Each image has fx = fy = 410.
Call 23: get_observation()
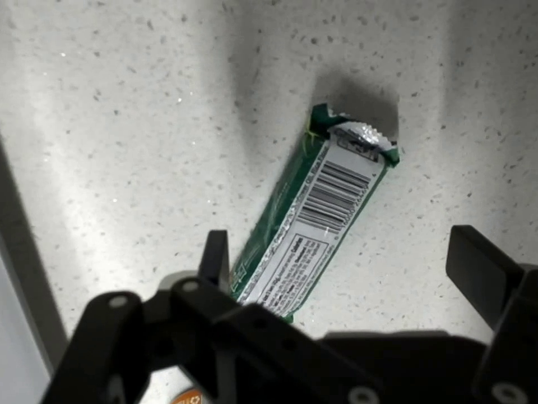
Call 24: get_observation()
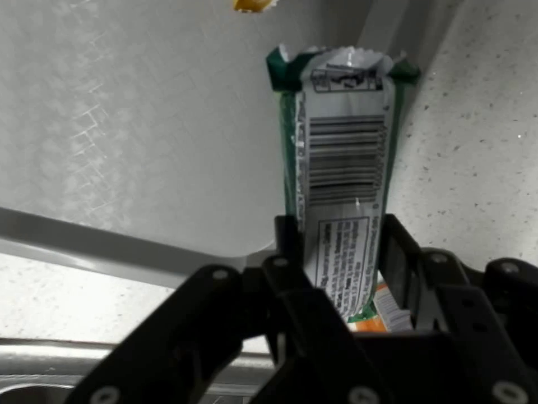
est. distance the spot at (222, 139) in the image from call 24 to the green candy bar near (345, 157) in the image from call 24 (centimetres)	10.2
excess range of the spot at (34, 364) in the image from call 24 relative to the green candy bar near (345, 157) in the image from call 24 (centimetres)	15.2
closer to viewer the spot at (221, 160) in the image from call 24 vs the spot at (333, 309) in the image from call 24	spot at (333, 309) in the image from call 24
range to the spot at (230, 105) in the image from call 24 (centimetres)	21.6
